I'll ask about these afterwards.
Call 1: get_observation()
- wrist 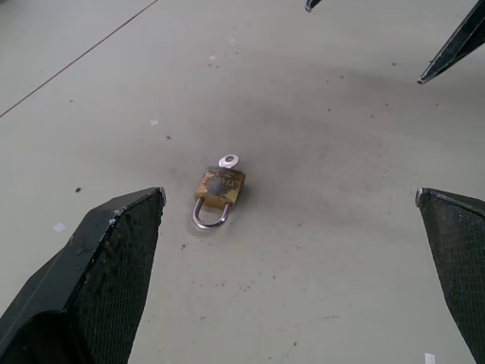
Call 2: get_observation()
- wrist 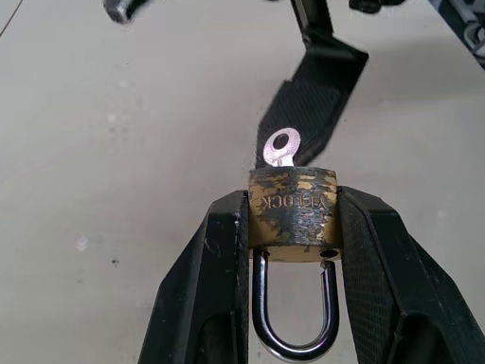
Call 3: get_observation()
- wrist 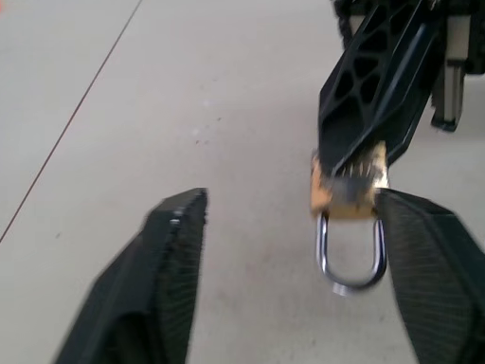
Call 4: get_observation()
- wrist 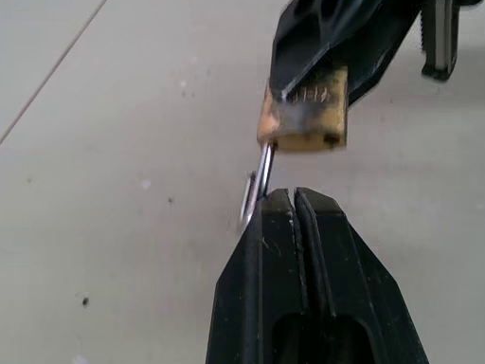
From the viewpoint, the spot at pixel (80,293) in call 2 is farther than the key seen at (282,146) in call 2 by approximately 5.1 centimeters.
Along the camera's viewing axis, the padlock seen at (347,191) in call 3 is 10.5 centimeters out.
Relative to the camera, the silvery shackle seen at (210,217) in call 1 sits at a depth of 20.6 centimeters.
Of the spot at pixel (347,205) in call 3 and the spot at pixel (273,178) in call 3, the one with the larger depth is the spot at pixel (273,178) in call 3.
